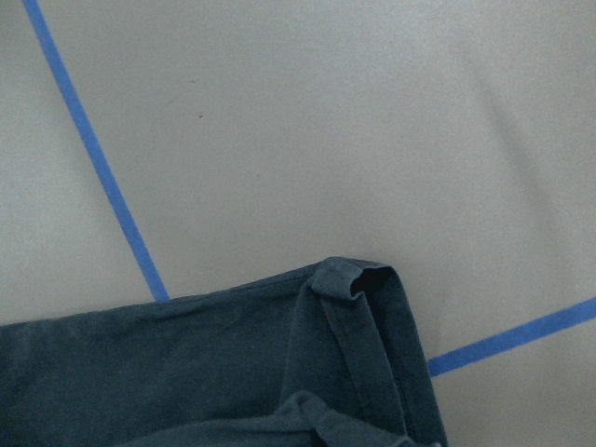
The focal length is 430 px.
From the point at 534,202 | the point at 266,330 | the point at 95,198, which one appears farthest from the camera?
the point at 95,198

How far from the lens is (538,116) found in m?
0.217

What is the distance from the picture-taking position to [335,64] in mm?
238

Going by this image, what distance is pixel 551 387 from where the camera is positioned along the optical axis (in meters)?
0.222

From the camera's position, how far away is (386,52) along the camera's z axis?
23.2cm

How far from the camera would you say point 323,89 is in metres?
0.240

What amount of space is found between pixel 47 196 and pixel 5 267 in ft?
0.197

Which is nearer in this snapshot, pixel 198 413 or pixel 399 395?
pixel 399 395

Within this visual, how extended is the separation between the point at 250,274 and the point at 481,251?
0.128 metres

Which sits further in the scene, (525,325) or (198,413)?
(198,413)

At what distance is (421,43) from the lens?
227 mm

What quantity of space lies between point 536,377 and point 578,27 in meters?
0.178

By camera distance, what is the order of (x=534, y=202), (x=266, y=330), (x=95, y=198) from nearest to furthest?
1. (x=534, y=202)
2. (x=266, y=330)
3. (x=95, y=198)

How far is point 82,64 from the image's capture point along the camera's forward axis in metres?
0.272

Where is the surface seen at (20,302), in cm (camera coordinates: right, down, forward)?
(-18.9, 5.4, 29.2)

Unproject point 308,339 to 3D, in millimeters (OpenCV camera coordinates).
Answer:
(5, 64, 235)

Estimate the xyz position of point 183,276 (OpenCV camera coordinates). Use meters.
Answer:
(-0.070, 0.033, 0.263)

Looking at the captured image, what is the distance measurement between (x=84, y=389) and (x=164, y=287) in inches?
3.33

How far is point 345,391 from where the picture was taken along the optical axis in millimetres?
232

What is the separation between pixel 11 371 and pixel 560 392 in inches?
12.98

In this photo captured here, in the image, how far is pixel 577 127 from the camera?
0.699 feet

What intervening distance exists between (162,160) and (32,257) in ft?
0.380

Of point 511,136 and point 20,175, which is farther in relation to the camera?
point 20,175
